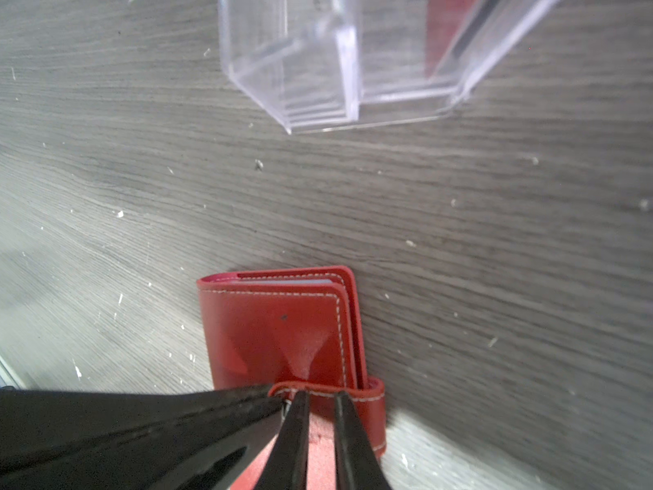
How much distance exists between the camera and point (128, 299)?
7.12 inches

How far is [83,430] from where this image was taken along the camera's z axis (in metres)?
0.063

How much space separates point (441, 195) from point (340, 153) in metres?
0.036

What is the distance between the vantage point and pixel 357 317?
10.0cm

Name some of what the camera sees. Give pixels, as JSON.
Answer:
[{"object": "clear acrylic box", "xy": [330, 85]}, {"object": "red credit card", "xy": [442, 38]}]

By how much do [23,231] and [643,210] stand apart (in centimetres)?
41.2

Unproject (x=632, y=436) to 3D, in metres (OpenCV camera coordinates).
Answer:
(0.078, 0.046, 0.070)

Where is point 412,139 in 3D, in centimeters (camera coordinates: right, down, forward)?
(2.6, -3.0, 8.5)

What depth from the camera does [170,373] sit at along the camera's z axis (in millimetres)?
170

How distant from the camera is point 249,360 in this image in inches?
4.54

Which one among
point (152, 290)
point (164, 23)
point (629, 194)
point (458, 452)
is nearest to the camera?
point (629, 194)

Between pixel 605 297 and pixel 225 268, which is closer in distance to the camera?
pixel 605 297

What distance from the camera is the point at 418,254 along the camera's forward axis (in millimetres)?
89

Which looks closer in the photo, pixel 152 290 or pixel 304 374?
pixel 304 374

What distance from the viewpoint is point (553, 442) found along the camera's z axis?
0.079 meters

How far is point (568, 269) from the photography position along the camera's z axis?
7.2 centimetres

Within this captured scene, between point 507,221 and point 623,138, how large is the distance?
0.028 m

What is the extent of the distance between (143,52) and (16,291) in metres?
0.330
